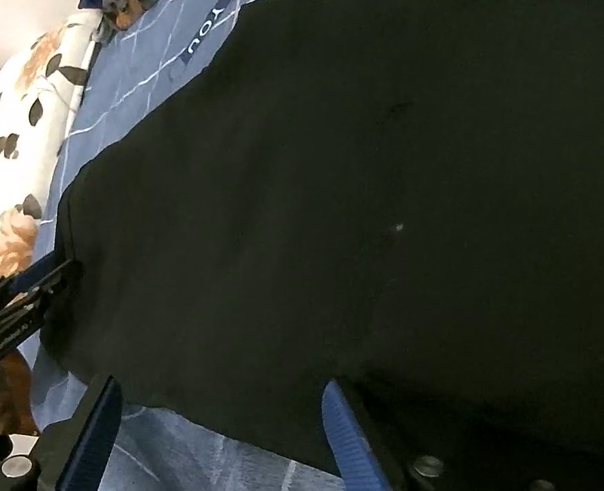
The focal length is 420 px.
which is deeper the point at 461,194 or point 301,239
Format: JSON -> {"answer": "point 301,239"}
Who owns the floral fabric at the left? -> Can't tell from the photo.
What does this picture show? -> A large piece of black cloth is spread over blue bedding with pale lines, with floral fabric at the left and black and blue gripper parts at the edges.
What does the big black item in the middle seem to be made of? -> It seems to be made of fabric.
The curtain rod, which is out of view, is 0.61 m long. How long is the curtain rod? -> 0.61 m
